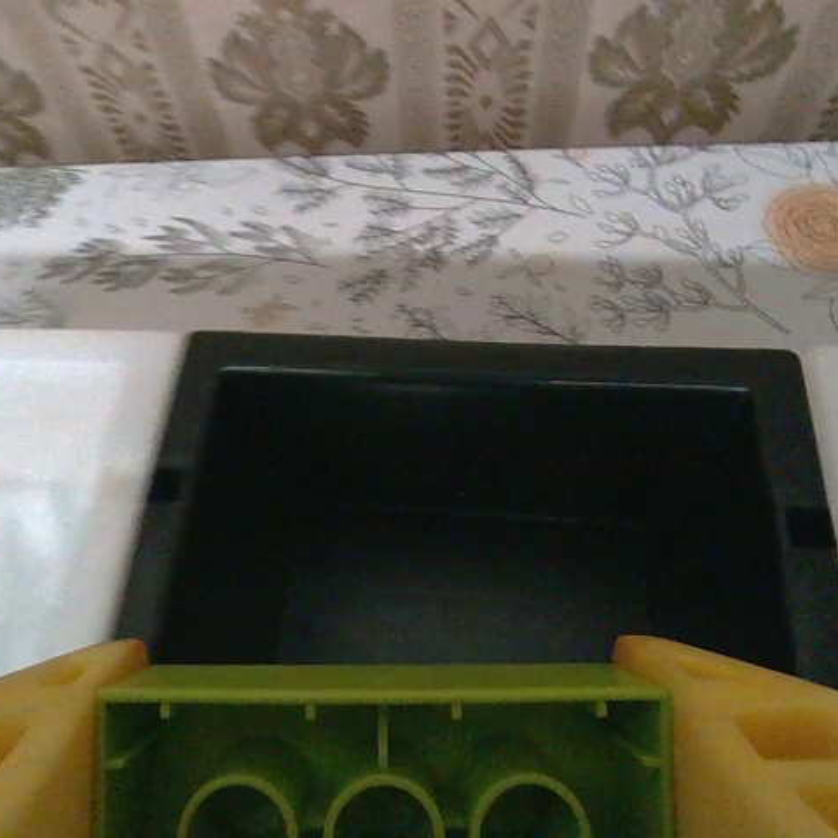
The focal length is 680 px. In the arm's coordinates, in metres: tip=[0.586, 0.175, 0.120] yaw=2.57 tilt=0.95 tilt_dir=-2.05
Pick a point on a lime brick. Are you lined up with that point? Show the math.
Lime brick: at (381, 742)
Where the gripper would land if lowered vertically: (380, 678)
Offset right in the image ≈ 0.002 m
Offset up in the image ≈ -0.011 m
Image right, in the arm's axes = (cos(yaw), sin(yaw)) = (cos(2.57), sin(2.57)) = (-0.841, 0.541)
Image up, in the arm's axes = (-sin(yaw), cos(yaw)) = (-0.541, -0.841)
Move = offset right × image right + offset up × image up = 0.002 × (-0.841, 0.541) + (-0.011) × (-0.541, -0.841) = (0.004, 0.010) m
New position = tip + move = (0.586, 0.175) + (0.004, 0.010) = (0.590, 0.185) m
Length of the move = √(0.004² + 0.010²) = 0.011 m
Lined up (within 0.02 m)? 0.011 < 0.02, so yes
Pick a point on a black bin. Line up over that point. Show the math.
Black bin: at (480, 524)
Where the gripper would land if lowered vertically: (380, 678)
Offset right in the image ≈ 0.019 m
Offset up in the image ≈ 0.053 m
Image right, in the arm's axes = (cos(yaw), sin(yaw)) = (cos(2.57), sin(2.57)) = (-0.841, 0.541)
Image up, in the arm's axes = (-sin(yaw), cos(yaw)) = (-0.541, -0.841)
Move = offset right × image right + offset up × image up = 0.019 × (-0.841, 0.541) + 0.053 × (-0.541, -0.841) = (-0.045, -0.034) m
New position = tip + move = (0.586, 0.175) + (-0.045, -0.034) = (0.541, 0.141) m
Length of the move = √((-0.045)² + (-0.034)²) = 0.056 m
Lined up before moving (within 0.02 m)? 0.056 ≥ 0.02, so no
